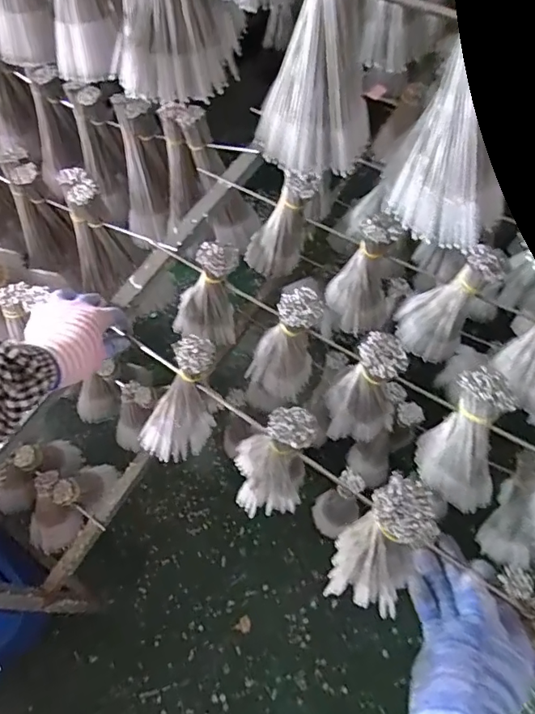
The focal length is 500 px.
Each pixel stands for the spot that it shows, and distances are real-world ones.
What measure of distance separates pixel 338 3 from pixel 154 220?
769 mm

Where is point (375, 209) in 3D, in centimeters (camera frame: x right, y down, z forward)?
(16.0, -22.3, 74.2)

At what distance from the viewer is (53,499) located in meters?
0.88

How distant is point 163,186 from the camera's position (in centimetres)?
90.2

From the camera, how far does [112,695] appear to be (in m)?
1.06

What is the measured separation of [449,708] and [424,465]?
28.4cm

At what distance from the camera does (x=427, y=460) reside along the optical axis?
0.62m

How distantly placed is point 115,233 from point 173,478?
0.70 metres

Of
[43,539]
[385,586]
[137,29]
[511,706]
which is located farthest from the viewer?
[43,539]

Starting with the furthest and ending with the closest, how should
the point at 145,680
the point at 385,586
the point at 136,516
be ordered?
the point at 136,516 → the point at 145,680 → the point at 385,586

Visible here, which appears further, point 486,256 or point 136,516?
point 136,516

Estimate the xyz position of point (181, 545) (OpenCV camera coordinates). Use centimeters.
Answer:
(-19.8, 41.9, 116.9)

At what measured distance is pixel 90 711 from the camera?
104.0 cm

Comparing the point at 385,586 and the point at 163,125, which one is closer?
the point at 385,586

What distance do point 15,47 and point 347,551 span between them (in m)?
0.86

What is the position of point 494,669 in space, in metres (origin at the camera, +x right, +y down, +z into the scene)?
(0.151, 0.208, 0.378)

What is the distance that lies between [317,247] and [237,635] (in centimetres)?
98.4

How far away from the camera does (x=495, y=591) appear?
1.482ft

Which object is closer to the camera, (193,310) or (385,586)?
(385,586)

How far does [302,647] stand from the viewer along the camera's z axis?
3.575 ft

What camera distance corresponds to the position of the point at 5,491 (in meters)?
0.92

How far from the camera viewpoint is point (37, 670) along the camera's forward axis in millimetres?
1065

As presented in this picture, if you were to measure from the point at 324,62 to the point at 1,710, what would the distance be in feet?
4.18
